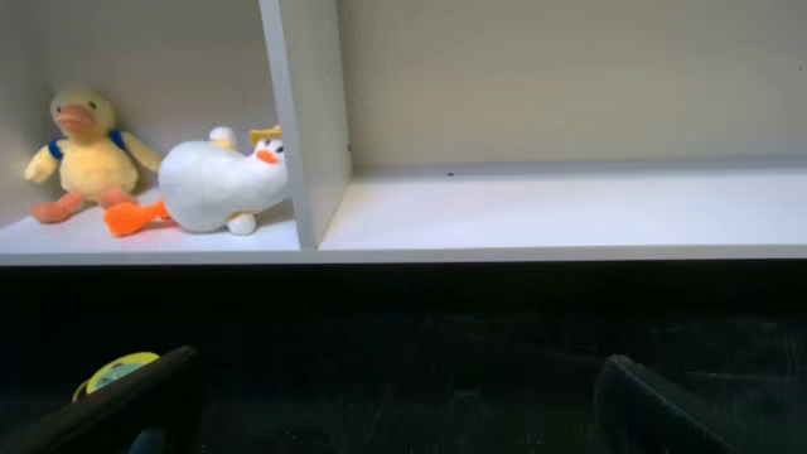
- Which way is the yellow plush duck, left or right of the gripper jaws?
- I'd say left.
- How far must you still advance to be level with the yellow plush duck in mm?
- Roughly 302 millimeters ahead of the tips.
